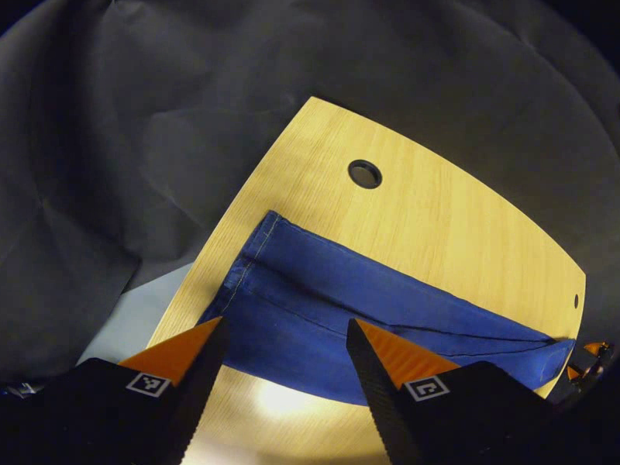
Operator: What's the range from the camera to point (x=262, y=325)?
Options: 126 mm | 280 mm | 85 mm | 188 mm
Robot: 280 mm
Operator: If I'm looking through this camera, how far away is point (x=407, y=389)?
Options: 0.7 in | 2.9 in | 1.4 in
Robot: 2.9 in
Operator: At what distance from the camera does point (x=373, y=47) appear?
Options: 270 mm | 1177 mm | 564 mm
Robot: 270 mm
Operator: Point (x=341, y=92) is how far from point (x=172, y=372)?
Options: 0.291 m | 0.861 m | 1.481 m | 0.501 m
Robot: 0.501 m
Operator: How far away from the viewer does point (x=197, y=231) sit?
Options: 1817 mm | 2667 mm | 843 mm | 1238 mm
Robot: 843 mm
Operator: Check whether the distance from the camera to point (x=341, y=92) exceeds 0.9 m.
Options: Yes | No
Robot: No
